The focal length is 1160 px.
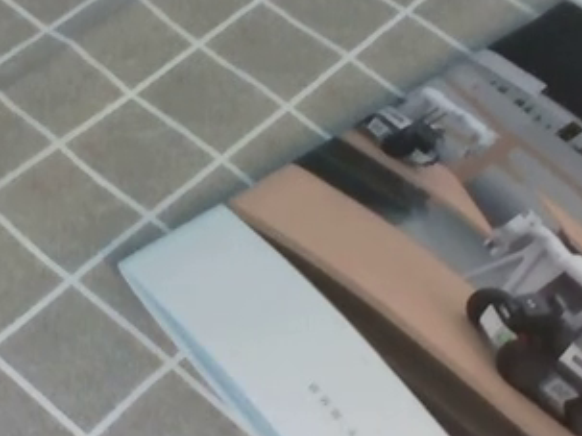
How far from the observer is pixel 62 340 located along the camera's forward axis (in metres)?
0.37

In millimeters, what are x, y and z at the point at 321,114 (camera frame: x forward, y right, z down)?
(448, 12, -39)

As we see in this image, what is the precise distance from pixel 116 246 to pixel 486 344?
128mm

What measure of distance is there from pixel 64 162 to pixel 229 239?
2.75 inches

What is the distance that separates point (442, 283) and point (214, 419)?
9.3cm

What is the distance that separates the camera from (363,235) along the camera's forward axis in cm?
40.4

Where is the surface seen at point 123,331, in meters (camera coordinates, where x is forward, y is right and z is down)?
(0.375, -0.054, 0.037)

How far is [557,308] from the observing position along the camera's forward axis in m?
0.40

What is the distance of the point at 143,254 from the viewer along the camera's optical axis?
0.38 metres

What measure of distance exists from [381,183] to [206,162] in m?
0.06

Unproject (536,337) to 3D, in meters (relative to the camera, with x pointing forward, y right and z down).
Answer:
(0.392, 0.081, 0.040)

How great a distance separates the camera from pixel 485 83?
45.9 cm

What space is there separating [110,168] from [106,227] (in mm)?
26

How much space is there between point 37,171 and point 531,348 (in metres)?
0.18

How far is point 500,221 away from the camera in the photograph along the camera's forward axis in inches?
16.42

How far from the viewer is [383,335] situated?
0.38m

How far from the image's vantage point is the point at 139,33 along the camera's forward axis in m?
0.45

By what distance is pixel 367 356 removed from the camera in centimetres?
37.3
